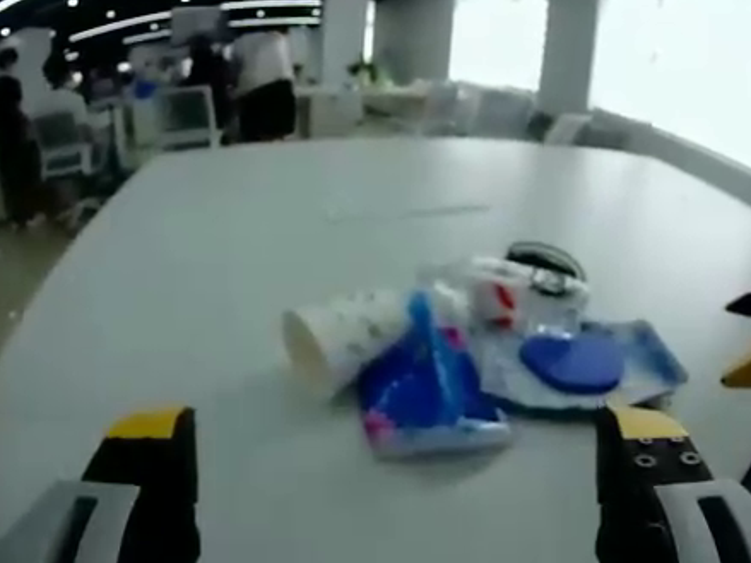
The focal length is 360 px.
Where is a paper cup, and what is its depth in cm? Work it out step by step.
Location: (342, 334)
Endpoints: (340, 298), (359, 369)
Apparent span = sqrt((359 - 340)^2 + (369 - 298)^2) = 73 px
True span: about 5.3 cm
Distance = focal length * true span / apparent span = 360 * 5.3 / 73 = 26.1 cm
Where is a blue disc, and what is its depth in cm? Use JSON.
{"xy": [582, 365], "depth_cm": 28.4}
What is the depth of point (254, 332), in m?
0.317
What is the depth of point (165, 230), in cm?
48.7
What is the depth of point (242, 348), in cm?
29.7
